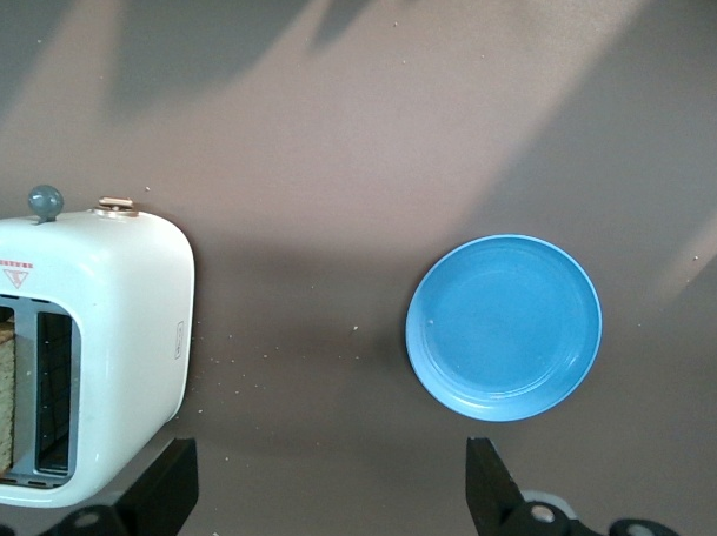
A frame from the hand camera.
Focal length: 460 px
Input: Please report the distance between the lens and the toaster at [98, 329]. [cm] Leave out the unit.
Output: 32.5
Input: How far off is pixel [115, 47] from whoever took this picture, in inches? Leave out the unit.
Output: 17.6
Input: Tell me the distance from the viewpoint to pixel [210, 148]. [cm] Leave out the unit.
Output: 46.1
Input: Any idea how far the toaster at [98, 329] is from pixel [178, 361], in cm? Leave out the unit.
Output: 14.3
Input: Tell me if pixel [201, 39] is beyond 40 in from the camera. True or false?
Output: false
